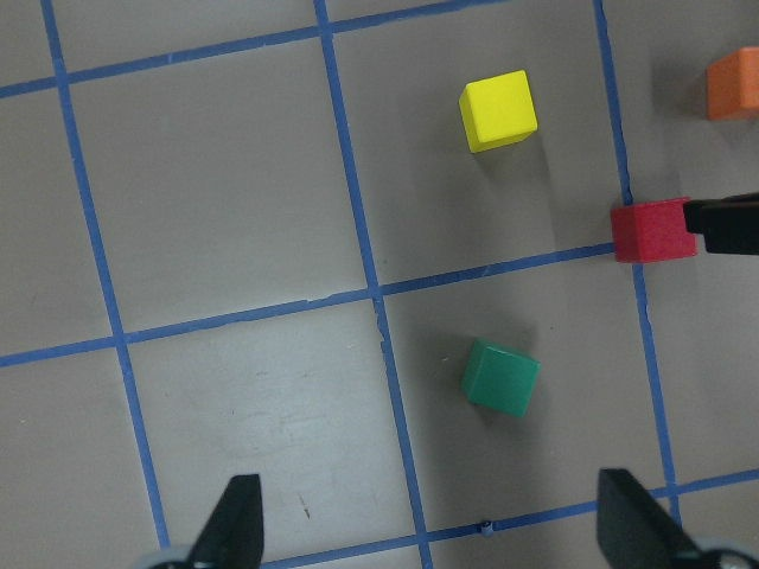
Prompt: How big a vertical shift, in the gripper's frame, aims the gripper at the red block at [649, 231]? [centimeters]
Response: Up by 6.9 centimetres.

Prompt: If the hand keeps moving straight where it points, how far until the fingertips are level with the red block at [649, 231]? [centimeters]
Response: 30.5 centimetres.

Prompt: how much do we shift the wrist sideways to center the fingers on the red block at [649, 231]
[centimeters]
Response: Right by 20.5 centimetres.

